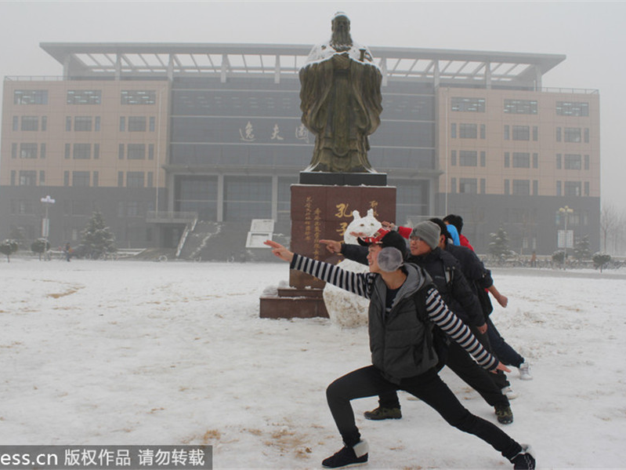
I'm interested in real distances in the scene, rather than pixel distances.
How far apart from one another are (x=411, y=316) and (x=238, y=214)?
42398mm

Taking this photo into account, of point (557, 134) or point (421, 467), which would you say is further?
point (557, 134)

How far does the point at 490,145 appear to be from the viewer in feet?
142

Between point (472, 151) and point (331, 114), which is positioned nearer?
point (331, 114)

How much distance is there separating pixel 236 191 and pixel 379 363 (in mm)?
42867

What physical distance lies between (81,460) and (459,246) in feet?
9.28

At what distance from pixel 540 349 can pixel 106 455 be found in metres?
4.62

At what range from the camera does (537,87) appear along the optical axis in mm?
44640

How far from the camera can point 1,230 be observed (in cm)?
4287

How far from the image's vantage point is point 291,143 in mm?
43392

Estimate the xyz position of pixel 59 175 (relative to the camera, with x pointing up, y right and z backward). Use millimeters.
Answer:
(5596, -23797, -42755)

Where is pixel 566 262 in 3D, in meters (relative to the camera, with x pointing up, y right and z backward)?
(-1.94, 17.87, -32.39)

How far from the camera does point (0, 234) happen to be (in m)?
42.8

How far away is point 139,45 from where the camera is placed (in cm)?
4147

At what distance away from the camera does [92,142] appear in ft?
140

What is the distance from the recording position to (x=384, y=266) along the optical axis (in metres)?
2.37

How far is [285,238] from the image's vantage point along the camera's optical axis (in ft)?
111

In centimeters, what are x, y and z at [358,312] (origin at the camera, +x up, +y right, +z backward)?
(-98, 57, -576)

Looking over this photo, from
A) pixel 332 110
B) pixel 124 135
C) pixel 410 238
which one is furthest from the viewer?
pixel 124 135

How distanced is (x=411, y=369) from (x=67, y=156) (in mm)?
47608

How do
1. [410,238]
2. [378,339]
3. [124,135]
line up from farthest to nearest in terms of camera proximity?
[124,135] → [410,238] → [378,339]

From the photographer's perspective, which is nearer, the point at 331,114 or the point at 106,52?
the point at 331,114

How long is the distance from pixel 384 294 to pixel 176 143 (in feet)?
144
